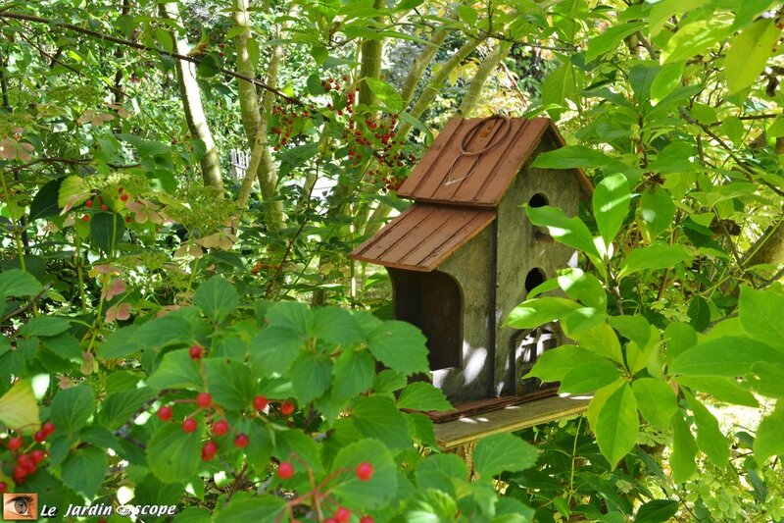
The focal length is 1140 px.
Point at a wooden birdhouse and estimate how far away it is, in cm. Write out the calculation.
Pixel: (478, 252)
Edges: (466, 408), (493, 117)
Size in the image = √((493 - 466)² + (408 - 117)²) = 292 px
True size ≈ 30.1 cm
Distance = focal length · true size / size in the image = 1140 · 30.1 / 292 = 117.5 cm
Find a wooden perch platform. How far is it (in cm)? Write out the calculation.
Pixel: (508, 420)
Edges: (435, 436), (588, 400)
Size in the image = √((588 - 435)² + (436 - 400)²) = 157 px
True size ≈ 15.4 cm
Distance = focal length · true size / size in the image = 1140 · 15.4 / 157 = 111.8 cm
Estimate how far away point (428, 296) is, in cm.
122.0
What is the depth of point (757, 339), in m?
0.828
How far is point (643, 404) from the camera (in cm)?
91.0
